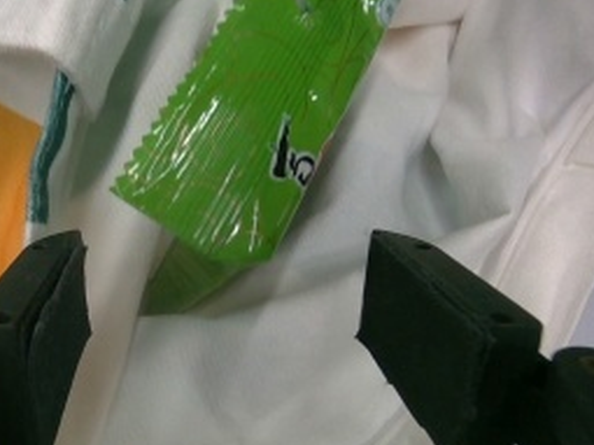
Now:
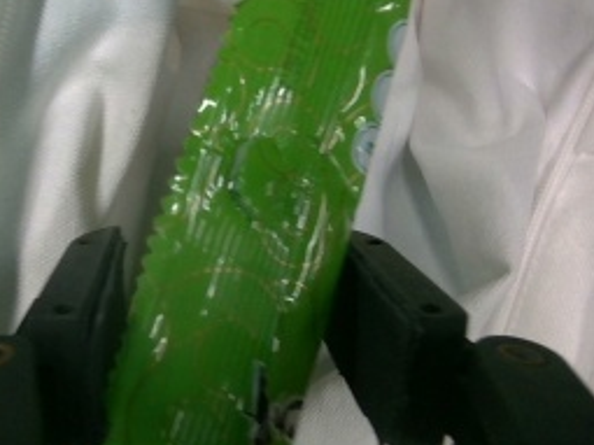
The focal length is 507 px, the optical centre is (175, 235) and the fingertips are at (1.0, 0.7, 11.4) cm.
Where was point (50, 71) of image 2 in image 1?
out of view
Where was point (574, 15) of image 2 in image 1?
[575, 63]
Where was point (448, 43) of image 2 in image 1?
[474, 63]
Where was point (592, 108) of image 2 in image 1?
[582, 132]
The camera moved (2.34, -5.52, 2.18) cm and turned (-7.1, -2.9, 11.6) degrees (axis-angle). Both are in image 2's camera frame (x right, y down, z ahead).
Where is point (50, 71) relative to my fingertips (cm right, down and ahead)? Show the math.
In image 1: out of view, so can't triangulate
Estimated depth ≈ 12.9 cm
Right of the camera = (x − centre x) × depth ÷ focal length = (50 − 175) × 12.9 ÷ 507 = -3.2 cm
Down from the camera = (y − centre y) × depth ÷ focal length = (71 − 235) × 12.9 ÷ 507 = -4.2 cm
Offset = (right, down, depth) − fingertips = (-3.2, -4.2, 12.9) − (1.0, 0.7, 11.4) = (-4.2, -4.9, 1.5) cm
Would the fingertips close on that exact spot? no
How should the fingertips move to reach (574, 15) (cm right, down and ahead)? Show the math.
In image 1: (575, 63)
Lens distortion: small
Corrected for the turn = (575, 63) rotated by (7.1, 2.9, -11.6) degrees = (591, -110)
Disparity in y = -110 − 15 = -125 px
Pixels from centre = -110 − 235 = -345 px
Depth = (focal length × move down − pixels from centre × move ahead) ÷ disparity = (507 × (-5.52) − (-345) × 2.18) ÷ (-125) = (-2798.64 − (-752.1)) ÷ (-125) = -2046.54 ÷ (-125) = 16.4 cm
Right of the camera = (x − centre x) × depth ÷ focal length = (574 − 175) × 16.4 ÷ 507 = 12.9 cm
Down from the camera = (y − centre y) × depth ÷ focal length = (15 − 235) × 16.4 ÷ 507 = -7.1 cm
Offset = (right, down, depth) − fingertips = (12.9, -7.1, 16.4) − (1.0, 0.7, 11.4) = (11.9, -7.8, 5.0) cm
Would the fingertips close on that exact spot? no
